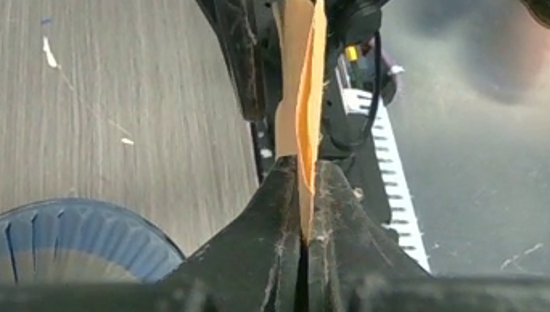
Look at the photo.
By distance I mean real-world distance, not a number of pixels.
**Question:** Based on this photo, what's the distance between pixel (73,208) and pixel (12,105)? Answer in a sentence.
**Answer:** The segment joining pixel (73,208) and pixel (12,105) has a length of 25.5 centimetres.

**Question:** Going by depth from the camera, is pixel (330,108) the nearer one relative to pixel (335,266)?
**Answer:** no

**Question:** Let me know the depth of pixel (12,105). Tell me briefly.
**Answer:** The depth at pixel (12,105) is 48.3 centimetres.

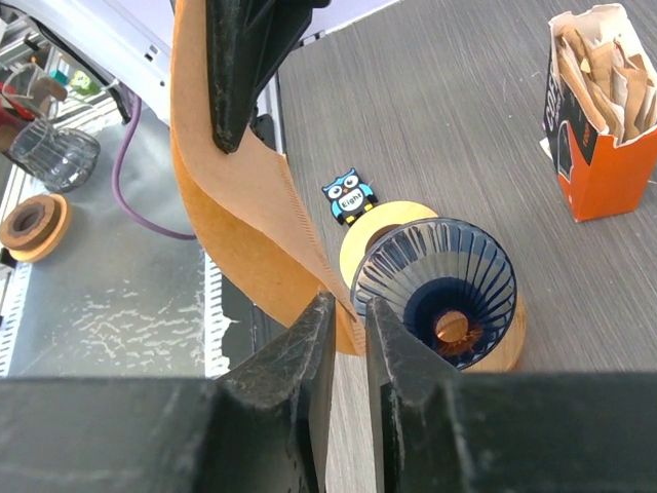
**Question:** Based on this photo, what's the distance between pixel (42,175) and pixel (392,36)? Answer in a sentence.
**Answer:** The segment joining pixel (42,175) and pixel (392,36) has a length of 61.3 centimetres.

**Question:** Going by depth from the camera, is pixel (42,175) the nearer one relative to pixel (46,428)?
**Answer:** no

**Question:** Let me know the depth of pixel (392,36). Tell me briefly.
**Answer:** The depth at pixel (392,36) is 65.4 centimetres.

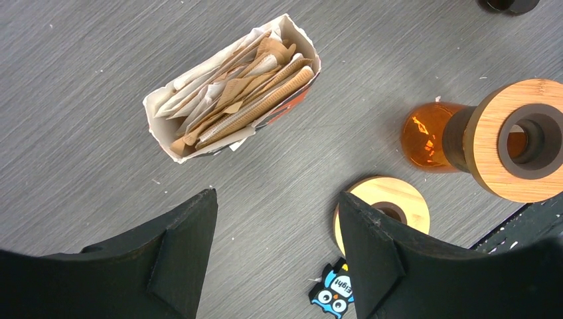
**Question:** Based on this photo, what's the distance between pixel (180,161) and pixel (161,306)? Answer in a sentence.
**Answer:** The segment joining pixel (180,161) and pixel (161,306) has a length of 15.4 centimetres.

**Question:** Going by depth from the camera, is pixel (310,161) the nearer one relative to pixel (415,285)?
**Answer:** no

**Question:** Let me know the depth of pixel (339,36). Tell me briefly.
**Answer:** The depth at pixel (339,36) is 35.0 centimetres.

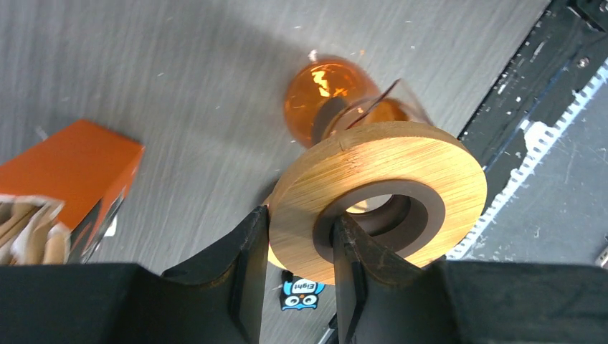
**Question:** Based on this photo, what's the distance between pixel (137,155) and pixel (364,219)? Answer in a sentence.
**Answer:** The segment joining pixel (137,155) and pixel (364,219) has a length of 20.7 centimetres.

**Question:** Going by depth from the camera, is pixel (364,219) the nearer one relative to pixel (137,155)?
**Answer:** yes

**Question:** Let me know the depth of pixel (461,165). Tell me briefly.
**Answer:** The depth at pixel (461,165) is 12.2 centimetres.

